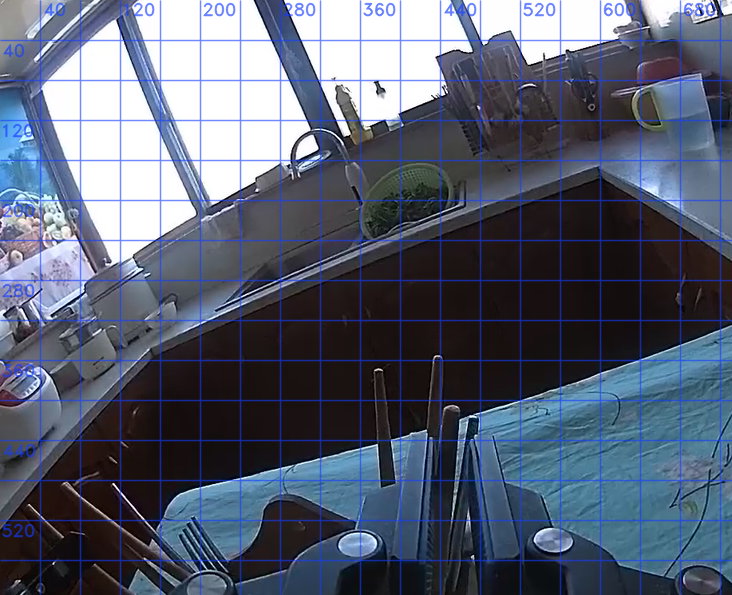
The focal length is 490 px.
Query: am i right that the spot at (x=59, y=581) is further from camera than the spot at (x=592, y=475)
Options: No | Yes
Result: No
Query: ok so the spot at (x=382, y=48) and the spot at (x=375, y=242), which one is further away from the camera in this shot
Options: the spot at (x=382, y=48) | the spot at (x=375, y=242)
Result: the spot at (x=382, y=48)
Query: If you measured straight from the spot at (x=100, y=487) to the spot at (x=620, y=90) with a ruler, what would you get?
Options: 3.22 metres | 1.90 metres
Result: 1.90 metres
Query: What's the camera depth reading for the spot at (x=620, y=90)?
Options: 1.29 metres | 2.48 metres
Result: 1.29 metres
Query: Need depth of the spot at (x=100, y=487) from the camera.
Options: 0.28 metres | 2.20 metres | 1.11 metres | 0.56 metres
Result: 1.11 metres
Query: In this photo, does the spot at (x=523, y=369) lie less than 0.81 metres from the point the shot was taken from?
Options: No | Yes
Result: No
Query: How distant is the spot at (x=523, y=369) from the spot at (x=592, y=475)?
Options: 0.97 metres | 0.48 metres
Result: 0.97 metres
